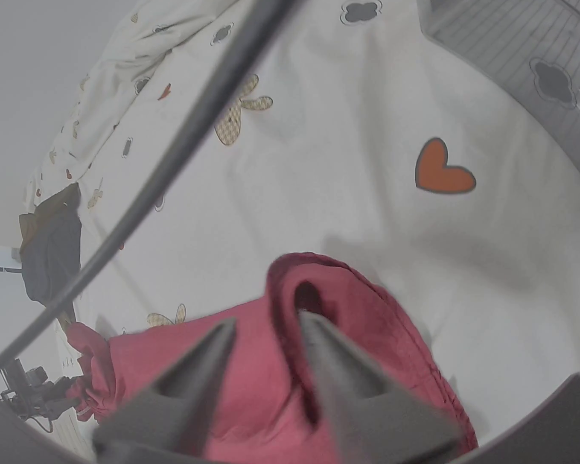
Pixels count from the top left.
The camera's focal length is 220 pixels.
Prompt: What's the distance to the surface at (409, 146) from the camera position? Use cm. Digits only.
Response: 13.8

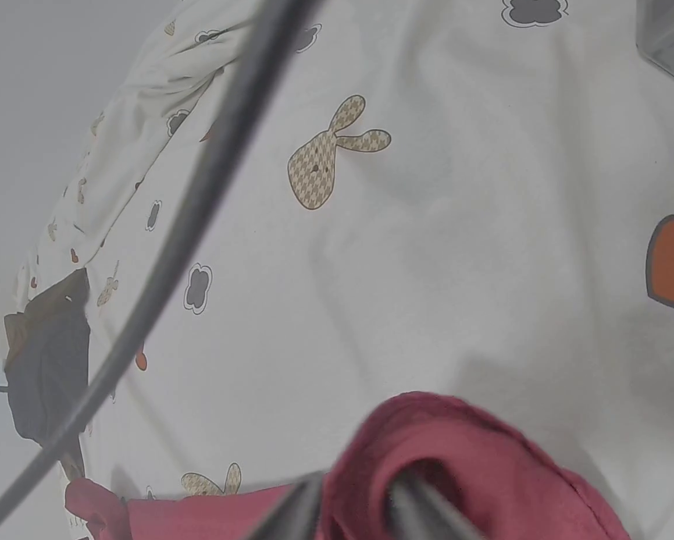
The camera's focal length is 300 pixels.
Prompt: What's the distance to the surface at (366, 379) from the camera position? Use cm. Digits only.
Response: 14.3

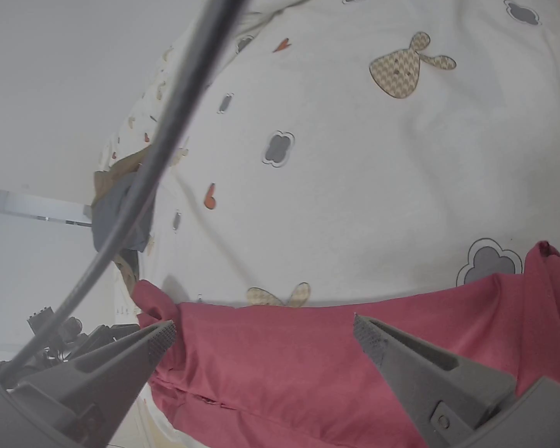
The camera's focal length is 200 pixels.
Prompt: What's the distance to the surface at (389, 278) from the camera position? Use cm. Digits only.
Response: 13.6

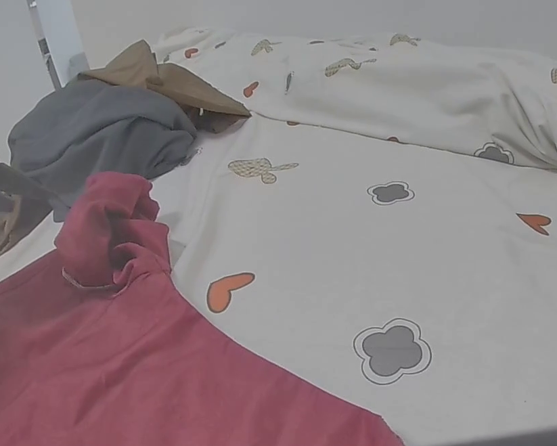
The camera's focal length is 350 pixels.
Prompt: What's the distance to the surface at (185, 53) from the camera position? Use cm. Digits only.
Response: 111.0

